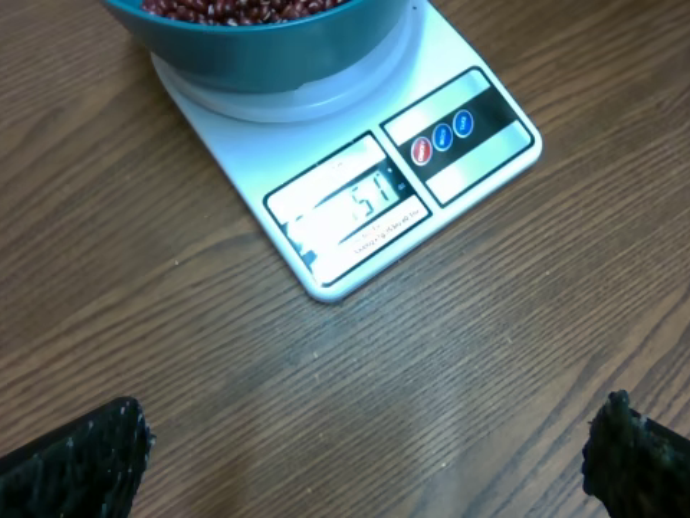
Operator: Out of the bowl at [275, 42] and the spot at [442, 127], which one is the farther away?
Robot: the spot at [442, 127]
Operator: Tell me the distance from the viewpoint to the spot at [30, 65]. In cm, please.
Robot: 28.9 cm
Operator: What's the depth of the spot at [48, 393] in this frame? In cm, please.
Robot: 23.3 cm
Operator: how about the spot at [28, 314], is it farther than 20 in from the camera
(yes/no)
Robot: no
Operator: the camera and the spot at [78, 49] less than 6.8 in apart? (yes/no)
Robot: no
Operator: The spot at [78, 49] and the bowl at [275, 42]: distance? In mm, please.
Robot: 183 mm
